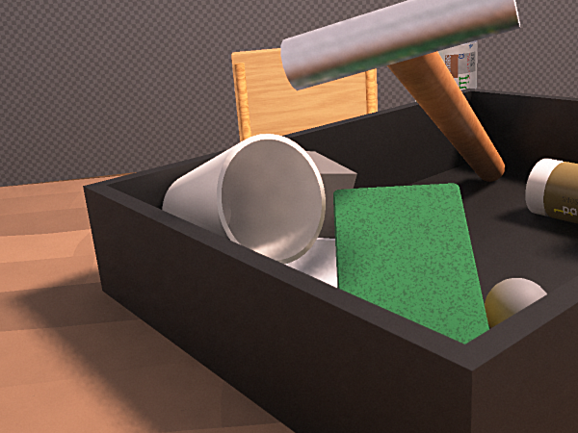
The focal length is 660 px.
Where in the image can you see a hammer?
(406, 51)

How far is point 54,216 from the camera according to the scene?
24.10 inches

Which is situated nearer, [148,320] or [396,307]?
[396,307]

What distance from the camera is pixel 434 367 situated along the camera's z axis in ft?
0.699

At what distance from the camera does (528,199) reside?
500 millimetres

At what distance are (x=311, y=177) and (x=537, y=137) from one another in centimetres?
28.9

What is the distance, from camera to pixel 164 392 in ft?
1.098

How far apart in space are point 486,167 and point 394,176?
0.274 feet

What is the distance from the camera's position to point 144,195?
1.451 ft

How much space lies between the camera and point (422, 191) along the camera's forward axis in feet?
1.191

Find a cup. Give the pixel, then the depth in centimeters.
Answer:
(255, 197), 44.6 centimeters

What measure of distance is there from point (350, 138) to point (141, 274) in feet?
0.771

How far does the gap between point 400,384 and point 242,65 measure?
1727mm

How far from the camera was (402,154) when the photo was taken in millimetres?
596

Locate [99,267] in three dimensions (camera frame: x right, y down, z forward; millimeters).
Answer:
(-126, 34, 442)

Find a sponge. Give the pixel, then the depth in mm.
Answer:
(410, 255), 337 mm

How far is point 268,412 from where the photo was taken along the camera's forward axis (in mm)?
310

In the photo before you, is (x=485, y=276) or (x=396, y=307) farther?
(x=485, y=276)

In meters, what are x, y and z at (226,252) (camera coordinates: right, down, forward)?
(-0.028, 0.016, 0.302)
